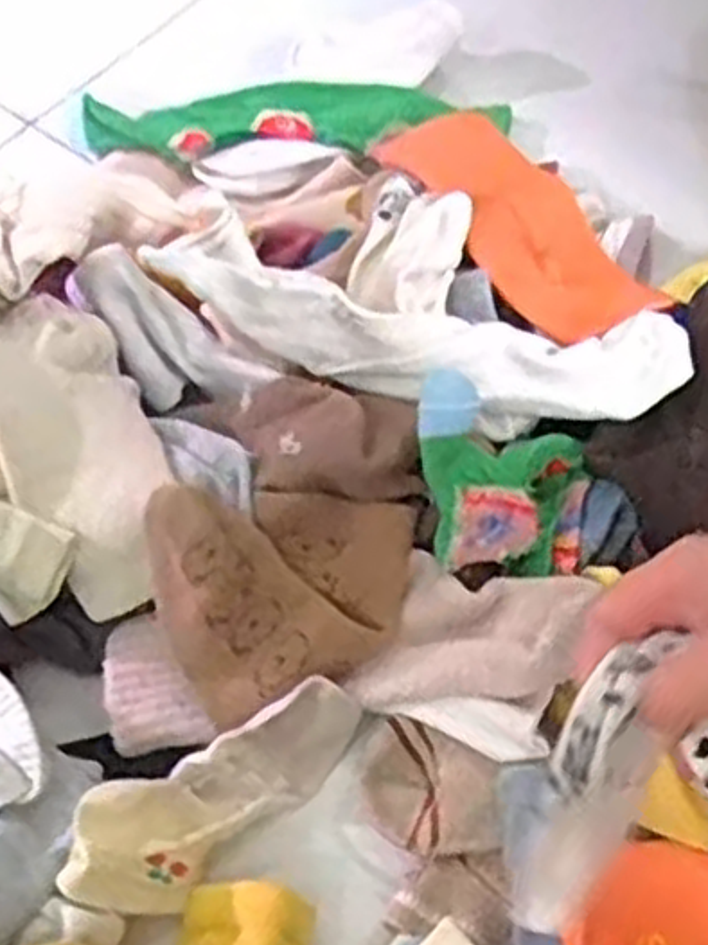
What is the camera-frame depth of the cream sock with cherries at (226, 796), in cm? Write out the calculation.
Edge pixels: (73, 905), (329, 681)
Real size across the view ≈ 13.7 cm
Size in pixels = √((329 - 73)² + (905 - 681)²) = 340 px
Focal length ≈ 1180 px
Depth = focal length × real size / size in pixels = 1180 × 13.7 / 340 = 47.5 cm
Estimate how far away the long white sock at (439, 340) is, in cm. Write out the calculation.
Edge pixels: (203, 227), (682, 381)
Real size across the view ≈ 22.2 cm
Size in pixels = √((682 - 203)² + (381 - 227)²) = 503 px
Depth = focal length × real size / size in pixels = 1180 × 22.2 / 503 = 52.1 cm
